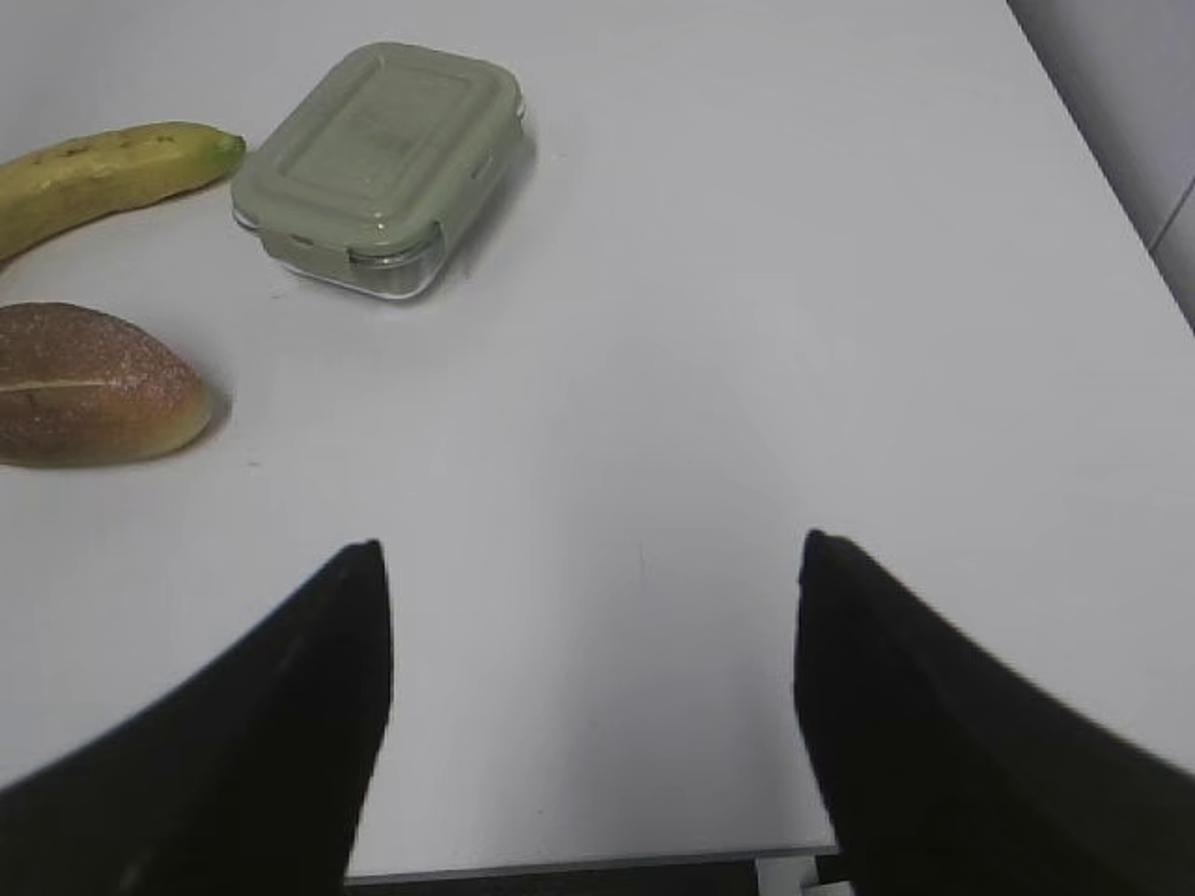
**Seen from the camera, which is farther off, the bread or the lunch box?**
The lunch box

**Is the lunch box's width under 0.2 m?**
Yes

